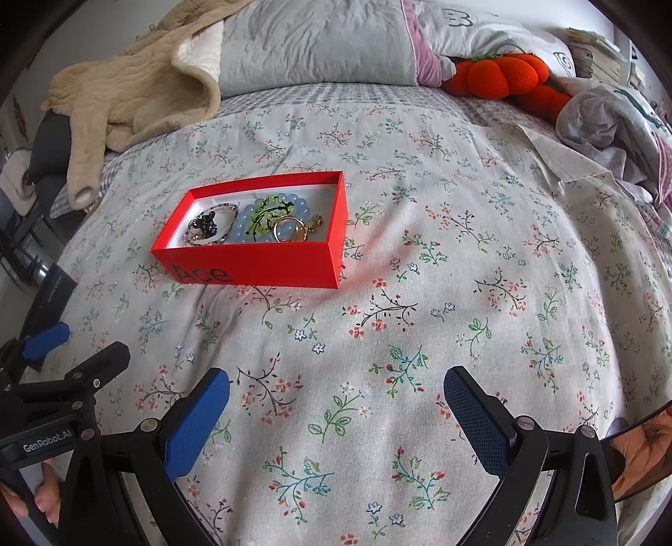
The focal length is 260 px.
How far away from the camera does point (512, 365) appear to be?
16.7 cm

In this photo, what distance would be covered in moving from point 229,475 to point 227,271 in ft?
0.547

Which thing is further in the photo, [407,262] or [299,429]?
[407,262]

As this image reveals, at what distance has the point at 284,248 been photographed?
179mm

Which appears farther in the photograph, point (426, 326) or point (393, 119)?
point (393, 119)

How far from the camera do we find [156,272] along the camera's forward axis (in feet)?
0.833

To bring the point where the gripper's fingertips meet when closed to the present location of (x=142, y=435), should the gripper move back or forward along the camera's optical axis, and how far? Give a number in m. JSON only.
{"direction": "back", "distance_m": 0.076}

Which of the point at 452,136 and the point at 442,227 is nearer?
the point at 442,227

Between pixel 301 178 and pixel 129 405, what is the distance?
0.274 metres

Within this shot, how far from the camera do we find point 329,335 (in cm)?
19.8

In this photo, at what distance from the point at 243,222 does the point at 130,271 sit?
184 mm

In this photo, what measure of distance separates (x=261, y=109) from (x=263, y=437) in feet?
1.738

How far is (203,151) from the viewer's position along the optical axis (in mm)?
412

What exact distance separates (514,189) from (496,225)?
4.00 inches

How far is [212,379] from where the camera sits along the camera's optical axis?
92 millimetres

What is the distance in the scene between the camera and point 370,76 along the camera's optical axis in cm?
50.2

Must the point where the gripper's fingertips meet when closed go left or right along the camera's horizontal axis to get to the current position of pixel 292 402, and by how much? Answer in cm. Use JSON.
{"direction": "left", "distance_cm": 3.3}

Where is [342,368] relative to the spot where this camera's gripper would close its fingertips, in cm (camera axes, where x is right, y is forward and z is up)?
(0.3, 5.3, -1.6)

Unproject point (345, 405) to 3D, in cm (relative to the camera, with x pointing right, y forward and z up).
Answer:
(0.6, 16.6, -7.5)

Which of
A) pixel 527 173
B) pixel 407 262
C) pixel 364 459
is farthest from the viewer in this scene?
pixel 527 173

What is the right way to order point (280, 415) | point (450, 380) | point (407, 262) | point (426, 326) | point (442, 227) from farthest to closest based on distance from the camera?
point (442, 227), point (407, 262), point (426, 326), point (280, 415), point (450, 380)

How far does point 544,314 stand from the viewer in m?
0.182

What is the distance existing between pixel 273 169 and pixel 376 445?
36.1 centimetres

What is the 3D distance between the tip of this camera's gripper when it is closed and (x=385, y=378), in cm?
6.1

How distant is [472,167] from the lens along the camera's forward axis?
1.076 feet

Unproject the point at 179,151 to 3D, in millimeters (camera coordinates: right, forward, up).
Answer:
(-340, 419, 311)

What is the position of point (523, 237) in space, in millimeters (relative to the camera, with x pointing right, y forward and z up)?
(211, 233, 66)
